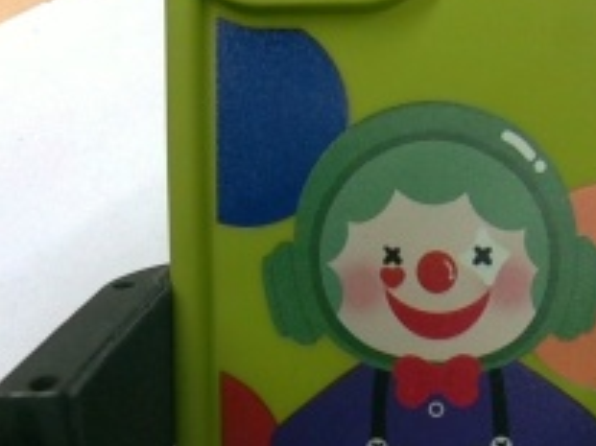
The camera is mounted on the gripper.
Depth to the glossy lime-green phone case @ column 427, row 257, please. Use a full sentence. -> The photo places the glossy lime-green phone case @ column 427, row 257 at a depth of 7.6 cm.
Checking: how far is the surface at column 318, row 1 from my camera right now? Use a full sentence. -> The camera sees the surface at column 318, row 1 at a depth of 7.6 cm.
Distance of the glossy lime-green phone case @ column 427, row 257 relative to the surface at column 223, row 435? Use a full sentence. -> The vector from the surface at column 223, row 435 to the glossy lime-green phone case @ column 427, row 257 has a length of 3.5 cm.
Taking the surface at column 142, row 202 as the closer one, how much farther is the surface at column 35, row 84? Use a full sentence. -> Subtracting the depth of the surface at column 142, row 202 from that of the surface at column 35, row 84 gives 6.0 cm.
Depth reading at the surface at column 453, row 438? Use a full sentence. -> From where the picture was taken, the surface at column 453, row 438 is about 7.6 cm away.
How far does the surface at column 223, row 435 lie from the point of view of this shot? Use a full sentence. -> The surface at column 223, row 435 has a depth from the camera of 8.1 cm.
